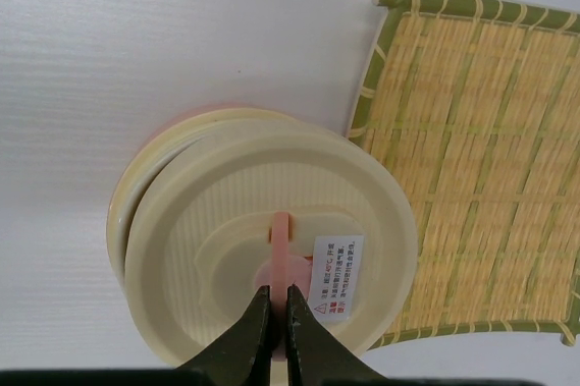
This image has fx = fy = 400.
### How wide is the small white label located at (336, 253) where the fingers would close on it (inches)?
About 0.7 inches

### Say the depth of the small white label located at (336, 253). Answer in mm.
About 152 millimeters

